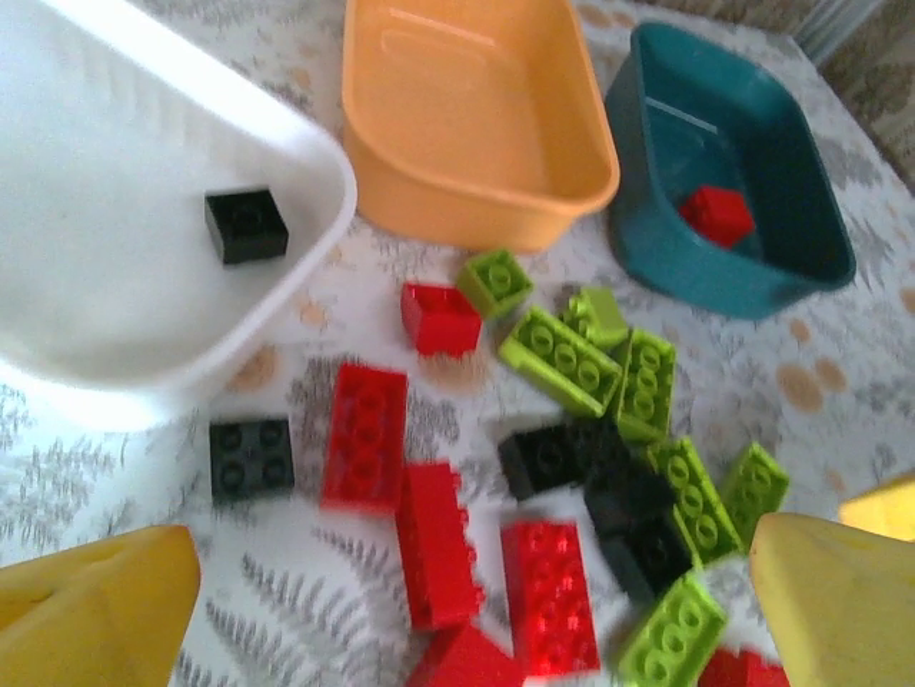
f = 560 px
For the orange tray at pixel <478, 142> versus the long lime-green plastic brick at pixel <541, 347> in the camera frame, the vertical direction is up.
From the black square lego at pixel <246, 225>, the jaws are off to the right as seen in the photo.
The correct sideways move for the gripper to avoid the long lime-green plastic brick at pixel <541, 347> is to the left.
To place the black square lego at pixel <246, 225> at the orange tray at pixel <478, 142>, the robot would have to move it horizontally to the right in the image.
